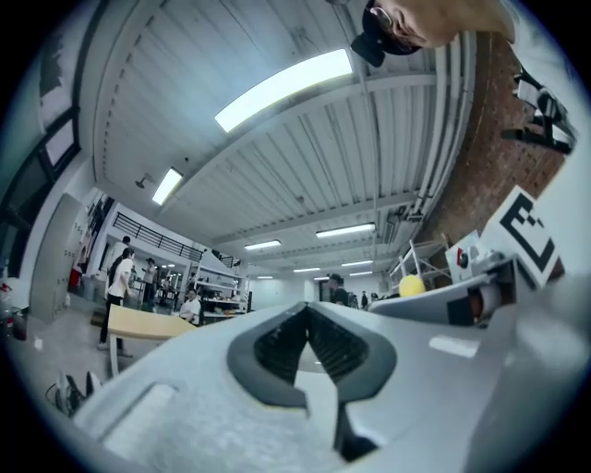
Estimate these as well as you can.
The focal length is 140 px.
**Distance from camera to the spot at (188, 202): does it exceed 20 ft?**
no

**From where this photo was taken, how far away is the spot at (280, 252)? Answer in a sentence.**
It's 14.1 ft away.

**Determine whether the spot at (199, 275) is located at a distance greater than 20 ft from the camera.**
no

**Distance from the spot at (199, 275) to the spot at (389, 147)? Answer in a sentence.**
The distance is about 14.7 ft.

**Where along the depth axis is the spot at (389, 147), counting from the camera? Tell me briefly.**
About 4.3 ft.

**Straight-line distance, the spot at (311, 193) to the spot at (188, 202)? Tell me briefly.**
Best guess: 7.7 ft.

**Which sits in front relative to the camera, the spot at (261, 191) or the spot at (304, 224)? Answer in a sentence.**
The nearer one is the spot at (261, 191).

